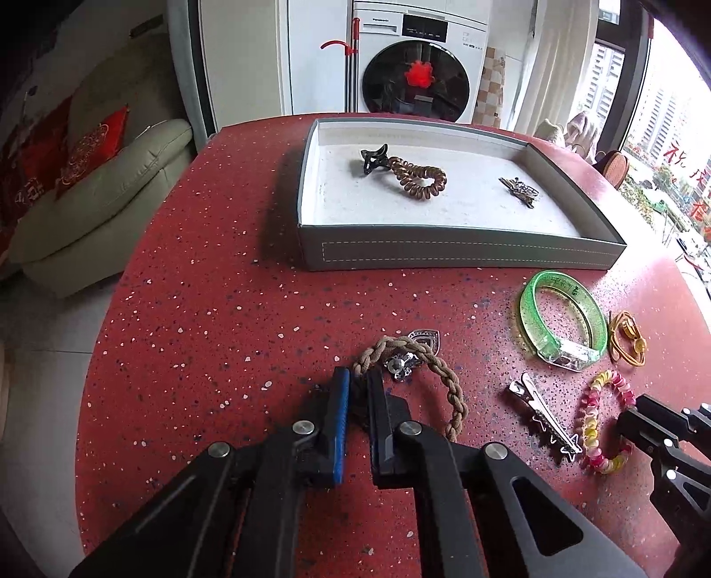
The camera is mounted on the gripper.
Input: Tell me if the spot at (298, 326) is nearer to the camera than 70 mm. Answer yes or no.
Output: No.
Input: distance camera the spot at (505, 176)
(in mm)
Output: The camera is 264 mm from the spot at (505, 176).
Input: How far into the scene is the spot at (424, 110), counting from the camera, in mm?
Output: Looks like 1006 mm.
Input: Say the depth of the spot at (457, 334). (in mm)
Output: 148 mm, roughly.
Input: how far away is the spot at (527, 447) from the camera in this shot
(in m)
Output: The spot at (527, 447) sits about 0.108 m away.
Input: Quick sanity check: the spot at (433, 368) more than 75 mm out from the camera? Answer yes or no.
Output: Yes.
